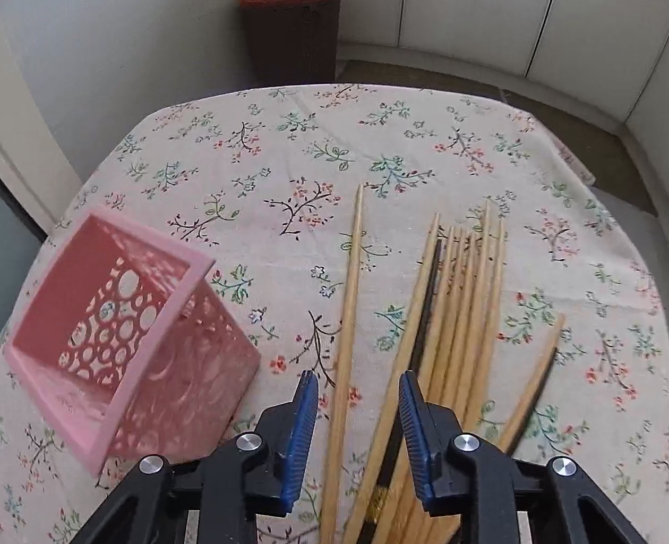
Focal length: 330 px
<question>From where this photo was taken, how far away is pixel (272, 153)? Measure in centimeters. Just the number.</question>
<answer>26.7</answer>
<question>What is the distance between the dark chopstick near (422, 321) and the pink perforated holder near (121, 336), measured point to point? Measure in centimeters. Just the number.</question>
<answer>17.1</answer>
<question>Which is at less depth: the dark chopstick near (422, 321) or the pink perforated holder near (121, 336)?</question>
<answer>pink perforated holder</answer>
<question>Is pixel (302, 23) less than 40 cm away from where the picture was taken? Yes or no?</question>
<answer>No</answer>
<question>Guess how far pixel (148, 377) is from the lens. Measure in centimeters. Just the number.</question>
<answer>8.4</answer>
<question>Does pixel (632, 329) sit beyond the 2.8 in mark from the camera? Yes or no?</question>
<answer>Yes</answer>
